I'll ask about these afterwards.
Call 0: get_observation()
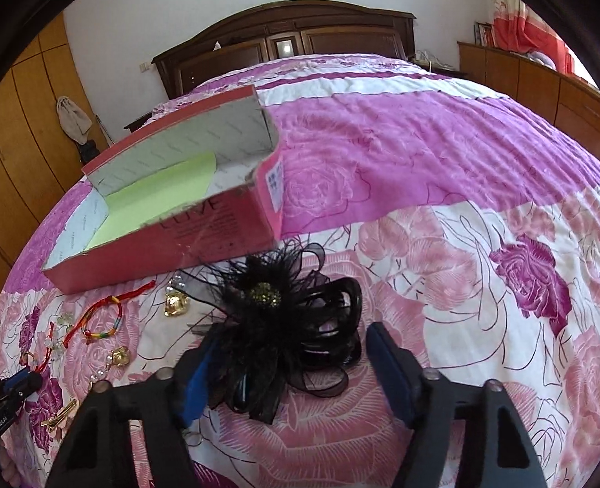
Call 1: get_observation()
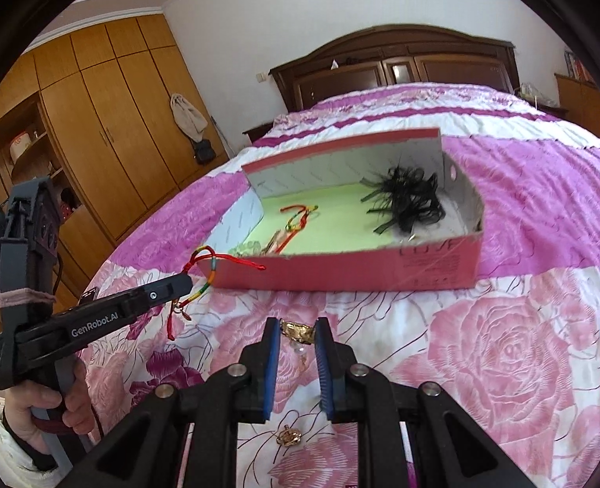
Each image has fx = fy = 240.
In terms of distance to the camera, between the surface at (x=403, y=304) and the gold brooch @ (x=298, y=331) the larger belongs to the surface at (x=403, y=304).
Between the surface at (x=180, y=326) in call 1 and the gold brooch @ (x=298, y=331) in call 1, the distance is 6.5 inches.
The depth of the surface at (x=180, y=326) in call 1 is 8.6 inches.
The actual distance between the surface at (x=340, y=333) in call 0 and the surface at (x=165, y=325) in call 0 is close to 4.3 inches.
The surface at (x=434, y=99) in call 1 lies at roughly 32.2 inches from the camera.
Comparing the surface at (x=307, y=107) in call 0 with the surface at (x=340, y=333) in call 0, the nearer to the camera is the surface at (x=340, y=333) in call 0.
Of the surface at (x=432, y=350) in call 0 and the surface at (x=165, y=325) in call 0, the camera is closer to the surface at (x=432, y=350) in call 0.
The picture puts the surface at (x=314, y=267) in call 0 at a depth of 5.5 inches.
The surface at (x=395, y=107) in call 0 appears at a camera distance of 12.8 inches.
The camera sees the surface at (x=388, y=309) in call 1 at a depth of 6.4 inches.
